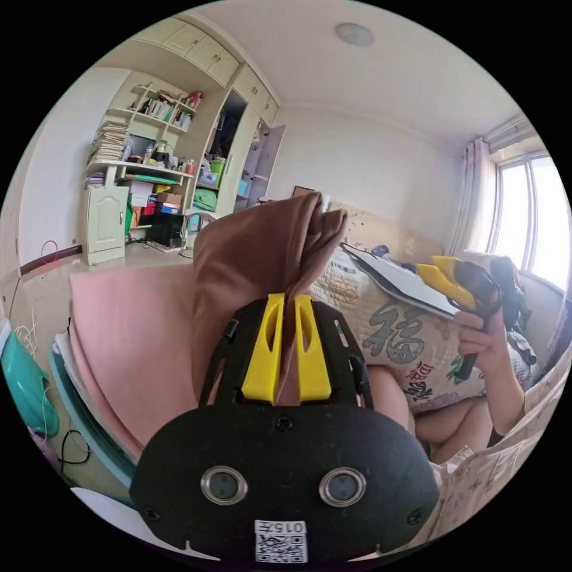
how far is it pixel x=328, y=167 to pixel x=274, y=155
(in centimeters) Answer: 100.1 cm.
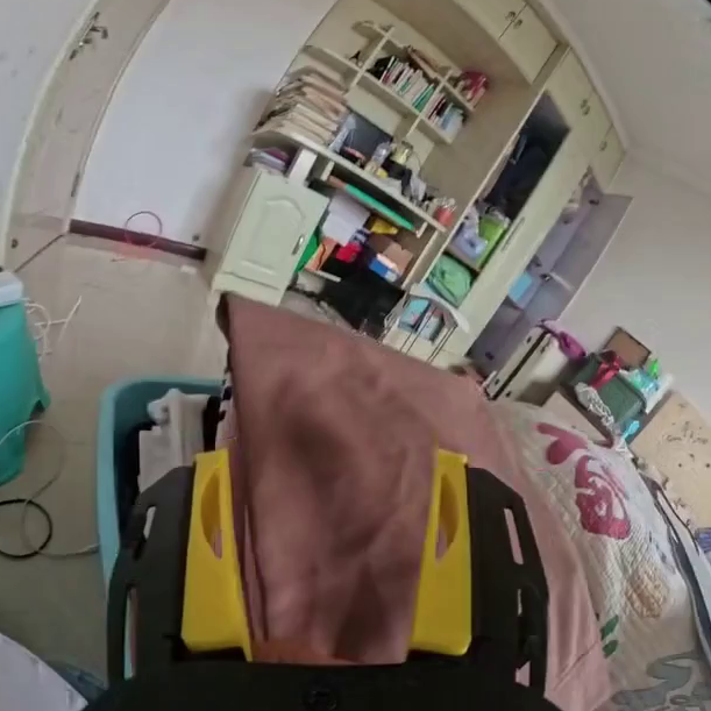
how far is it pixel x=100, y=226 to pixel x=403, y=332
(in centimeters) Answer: 233.1 cm.
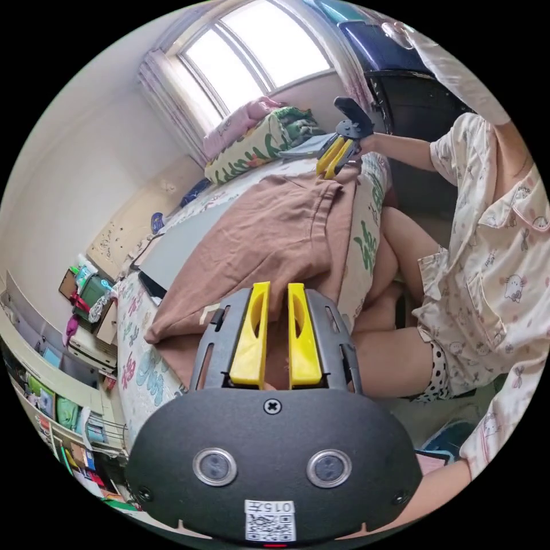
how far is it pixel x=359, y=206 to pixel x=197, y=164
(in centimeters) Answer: 299.2 cm.
